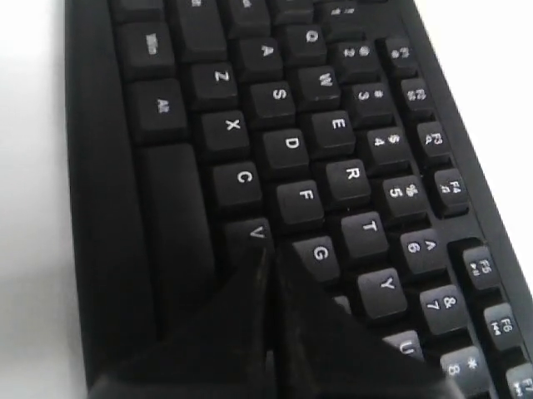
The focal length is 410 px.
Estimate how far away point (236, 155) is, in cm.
13.7
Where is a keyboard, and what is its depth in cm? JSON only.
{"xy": [237, 125], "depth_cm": 13.9}
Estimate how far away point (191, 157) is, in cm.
13.2
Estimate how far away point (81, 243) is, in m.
0.125
